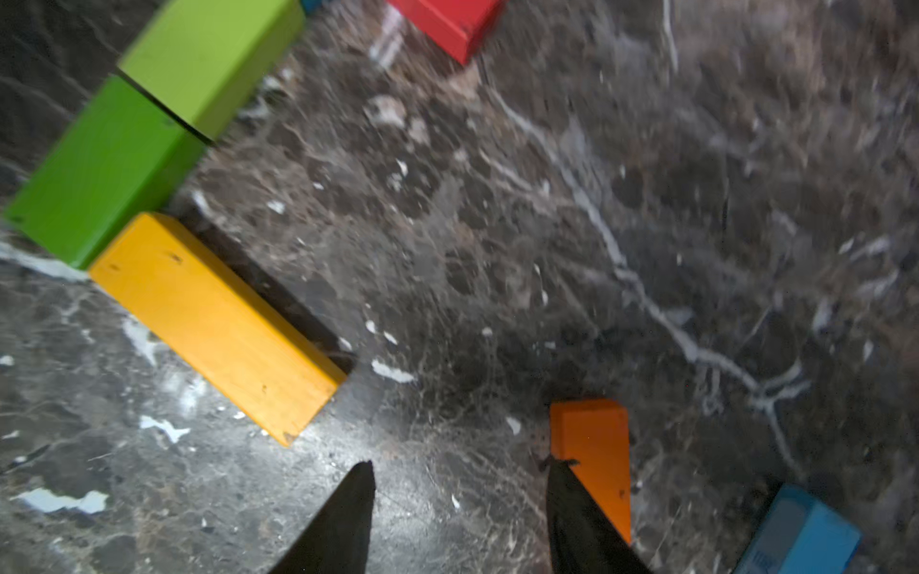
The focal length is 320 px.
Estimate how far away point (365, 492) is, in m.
0.09
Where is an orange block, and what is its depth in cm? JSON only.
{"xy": [588, 425], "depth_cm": 13.2}
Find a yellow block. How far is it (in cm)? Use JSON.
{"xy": [164, 276], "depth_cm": 11.5}
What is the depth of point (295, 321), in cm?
13.4
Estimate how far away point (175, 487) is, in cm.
12.9
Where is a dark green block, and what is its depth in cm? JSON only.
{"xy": [119, 162], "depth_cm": 11.5}
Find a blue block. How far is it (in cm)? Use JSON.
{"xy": [805, 541], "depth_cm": 14.1}
